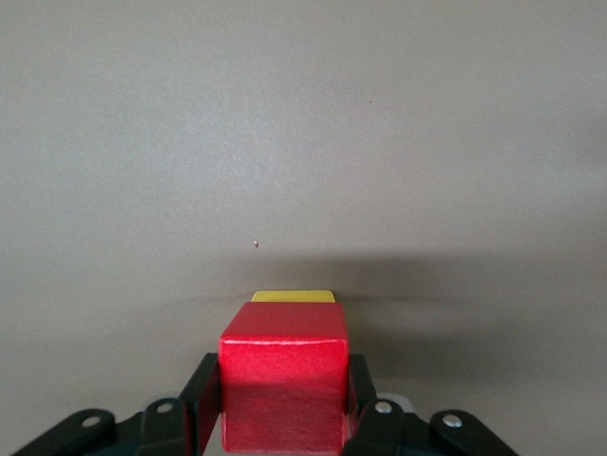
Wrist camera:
The estimated depth of pixel column 119, row 263 from the camera is 237 mm.
Pixel column 143, row 218 appears at a camera distance of 235 mm.
The camera is separated from pixel column 122, row 380 by 242 mm.
The picture puts pixel column 14, row 216 at a depth of 234 mm.
Judging by eye, pixel column 344, row 81 is 230 mm from the camera.
